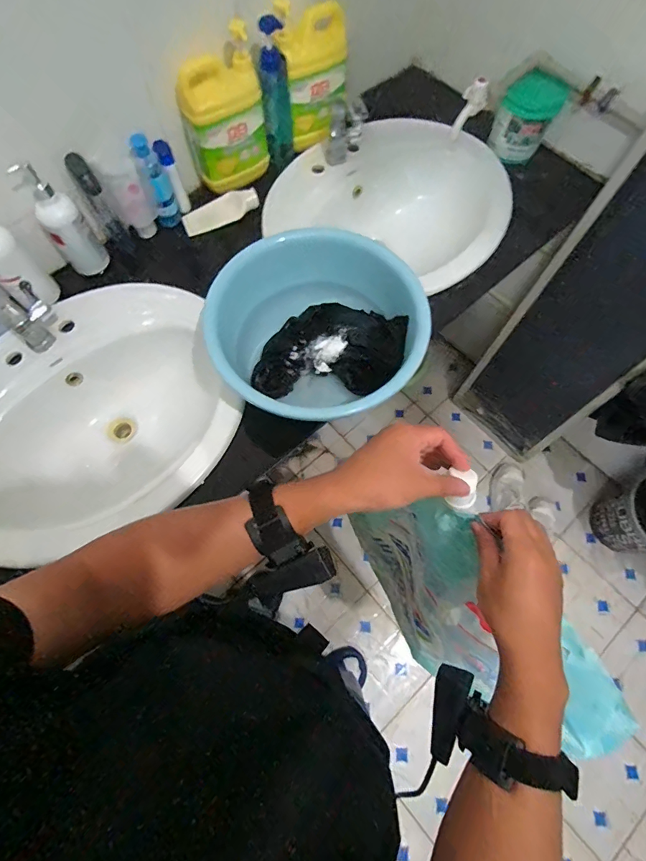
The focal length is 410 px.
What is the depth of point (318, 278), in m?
0.594
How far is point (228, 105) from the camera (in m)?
0.727
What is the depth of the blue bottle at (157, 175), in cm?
77.0
